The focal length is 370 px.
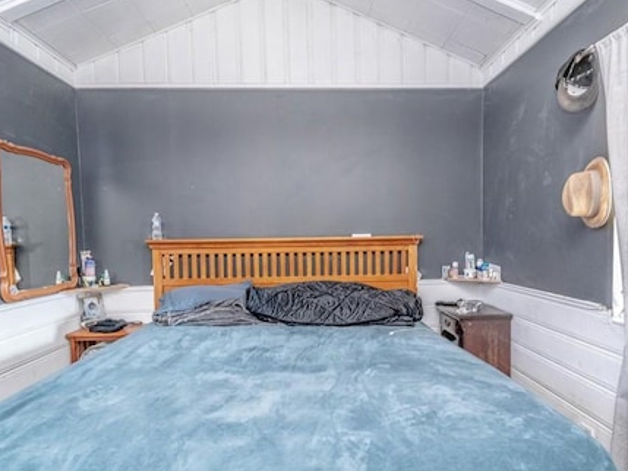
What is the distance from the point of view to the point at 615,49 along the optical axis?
174 cm

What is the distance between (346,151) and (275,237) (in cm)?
99

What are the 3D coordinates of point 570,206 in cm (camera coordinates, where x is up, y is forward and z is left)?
(15, 196, -141)

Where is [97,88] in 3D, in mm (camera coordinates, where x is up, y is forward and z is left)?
(1232, 3297, 1829)

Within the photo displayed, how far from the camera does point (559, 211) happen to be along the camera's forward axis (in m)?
2.24

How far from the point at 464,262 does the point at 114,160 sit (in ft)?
10.5

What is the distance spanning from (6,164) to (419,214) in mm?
3049

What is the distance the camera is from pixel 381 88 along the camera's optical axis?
3297mm

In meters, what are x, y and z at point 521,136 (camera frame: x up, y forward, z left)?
(0.71, 2.66, -1.52)

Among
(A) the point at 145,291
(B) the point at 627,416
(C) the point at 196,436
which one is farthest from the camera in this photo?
(A) the point at 145,291

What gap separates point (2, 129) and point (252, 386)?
7.94 feet

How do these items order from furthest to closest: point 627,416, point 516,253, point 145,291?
point 145,291 > point 516,253 > point 627,416

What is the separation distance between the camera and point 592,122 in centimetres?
199

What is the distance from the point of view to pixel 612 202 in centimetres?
179

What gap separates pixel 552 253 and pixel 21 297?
3501 millimetres

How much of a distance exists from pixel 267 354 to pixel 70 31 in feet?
9.16

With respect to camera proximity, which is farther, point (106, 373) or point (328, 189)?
point (328, 189)

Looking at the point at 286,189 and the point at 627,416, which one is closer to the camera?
the point at 627,416

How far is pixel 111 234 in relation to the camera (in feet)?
10.8

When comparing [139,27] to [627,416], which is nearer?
[627,416]

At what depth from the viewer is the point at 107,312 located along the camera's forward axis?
320cm

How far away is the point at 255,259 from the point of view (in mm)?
3160

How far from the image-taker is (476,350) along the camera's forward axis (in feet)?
8.39
